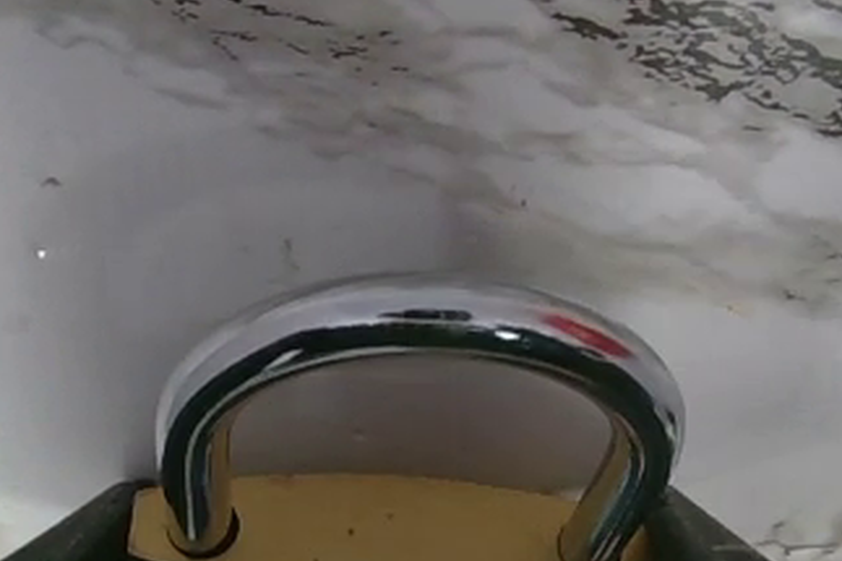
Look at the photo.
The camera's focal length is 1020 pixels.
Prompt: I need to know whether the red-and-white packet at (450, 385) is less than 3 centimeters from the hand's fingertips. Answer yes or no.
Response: This photo doesn't show any red-and-white packet.

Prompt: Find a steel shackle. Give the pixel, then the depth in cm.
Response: (415, 340), 8.9 centimeters

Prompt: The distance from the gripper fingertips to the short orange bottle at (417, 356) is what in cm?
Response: No short orange bottle in view, so I can't say.

